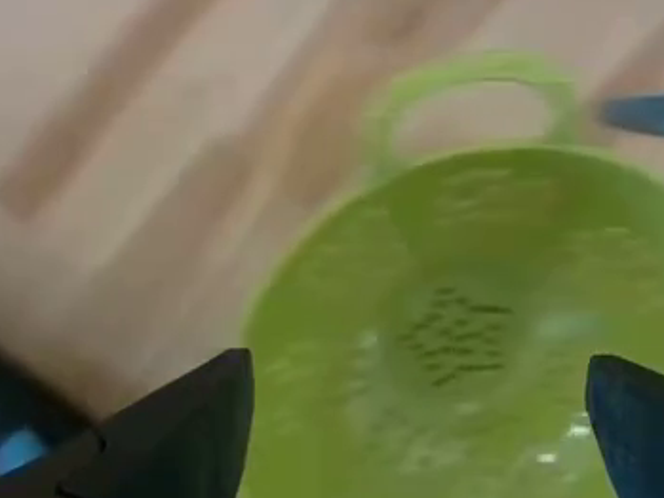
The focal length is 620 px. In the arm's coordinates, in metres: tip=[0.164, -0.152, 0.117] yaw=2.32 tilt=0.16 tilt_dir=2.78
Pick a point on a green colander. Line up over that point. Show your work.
Green colander: pixel (516, 261)
Spot straight below the gripper: (349, 233)
Offset right in the image ≈ 0.053 m
Offset up in the image ≈ -0.005 m
Image right, in the arm's axes = (cos(yaw), sin(yaw)) = (cos(2.32), sin(2.32)) = (-0.681, 0.732)
Image up, in the arm's axes = (-sin(yaw), cos(yaw)) = (-0.732, -0.681)
Move = offset right * image right + offset up * image up = 0.053 * (-0.681, 0.732) + (-0.005) * (-0.732, -0.681) = (-0.032, 0.042) m
Target = tip + move = (0.164, -0.152) + (-0.032, 0.042) = (0.132, -0.110) m
Length of the move = sqrt((-0.032)^2 + 0.042^2) = 0.053 m
Lined up already (within 0.02 m)? 0.053 >= 0.02, so no
